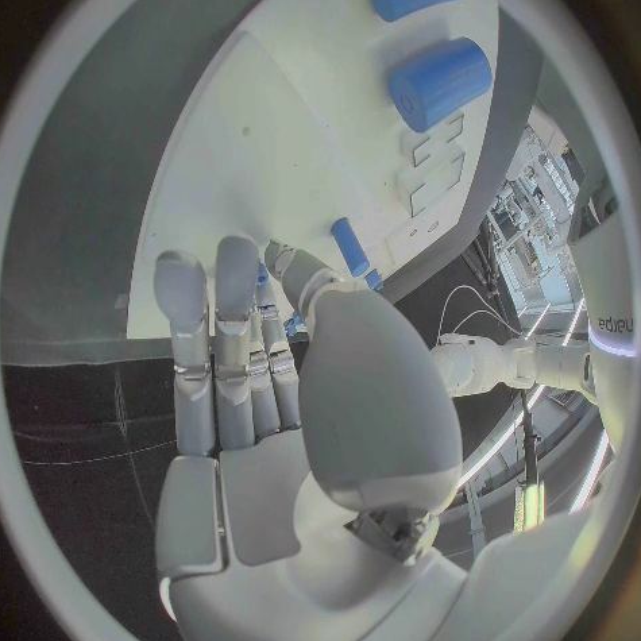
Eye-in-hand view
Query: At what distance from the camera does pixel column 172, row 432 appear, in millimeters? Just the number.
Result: 481
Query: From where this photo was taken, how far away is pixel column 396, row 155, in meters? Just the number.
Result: 0.117
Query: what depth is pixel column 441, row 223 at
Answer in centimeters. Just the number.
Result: 25.9
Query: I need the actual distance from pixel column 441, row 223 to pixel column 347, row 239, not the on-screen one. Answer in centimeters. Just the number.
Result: 24.1
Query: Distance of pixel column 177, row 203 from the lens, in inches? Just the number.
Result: 2.9
